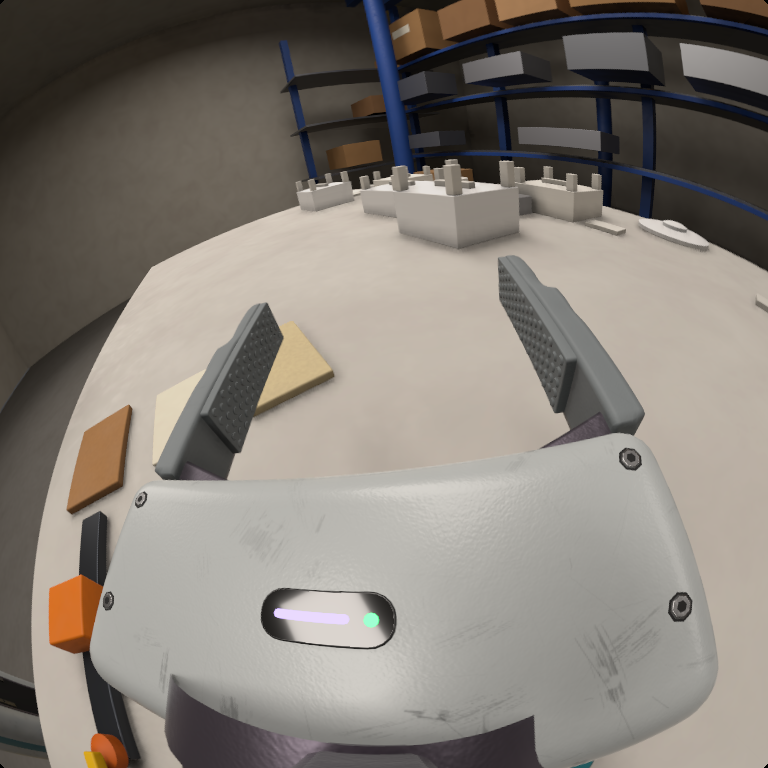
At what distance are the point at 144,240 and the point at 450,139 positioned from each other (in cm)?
497.9

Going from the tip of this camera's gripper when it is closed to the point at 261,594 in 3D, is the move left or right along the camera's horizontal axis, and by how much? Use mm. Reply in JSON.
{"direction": "left", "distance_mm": 17}

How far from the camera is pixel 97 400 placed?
379 millimetres

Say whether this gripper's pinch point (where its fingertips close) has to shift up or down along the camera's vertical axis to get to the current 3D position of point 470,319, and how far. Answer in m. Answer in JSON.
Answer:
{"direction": "up", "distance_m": 0.035}

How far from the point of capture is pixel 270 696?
0.026 m

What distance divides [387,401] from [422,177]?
124.0 cm

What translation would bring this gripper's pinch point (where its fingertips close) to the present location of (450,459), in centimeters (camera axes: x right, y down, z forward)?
(4.8, 9.1, 8.0)

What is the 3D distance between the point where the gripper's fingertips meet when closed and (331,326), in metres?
0.262

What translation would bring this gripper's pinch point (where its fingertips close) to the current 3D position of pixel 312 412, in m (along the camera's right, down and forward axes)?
(-0.062, 0.064, 0.140)

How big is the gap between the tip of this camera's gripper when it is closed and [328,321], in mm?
276

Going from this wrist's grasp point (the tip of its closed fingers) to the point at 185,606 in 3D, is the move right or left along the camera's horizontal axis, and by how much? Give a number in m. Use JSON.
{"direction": "left", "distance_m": 0.031}

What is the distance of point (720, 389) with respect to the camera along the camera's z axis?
8.00 inches

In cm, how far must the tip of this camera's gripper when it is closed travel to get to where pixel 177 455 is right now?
10.4

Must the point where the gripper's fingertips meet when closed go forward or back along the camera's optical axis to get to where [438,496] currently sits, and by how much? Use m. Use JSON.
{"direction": "back", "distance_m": 0.096}

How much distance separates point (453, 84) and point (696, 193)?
13.107ft

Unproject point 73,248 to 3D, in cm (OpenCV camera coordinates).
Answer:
(-525.8, -229.5, 336.3)

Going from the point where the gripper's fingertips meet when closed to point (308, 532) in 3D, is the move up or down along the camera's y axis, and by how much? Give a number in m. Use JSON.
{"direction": "down", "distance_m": 0.061}

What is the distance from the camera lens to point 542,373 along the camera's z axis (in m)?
0.097

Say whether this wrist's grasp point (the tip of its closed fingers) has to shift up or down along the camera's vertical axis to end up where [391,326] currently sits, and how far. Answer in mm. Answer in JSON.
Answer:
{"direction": "up", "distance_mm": 28}

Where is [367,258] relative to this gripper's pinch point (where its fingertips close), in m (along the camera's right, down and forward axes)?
(-0.030, -0.195, 0.433)
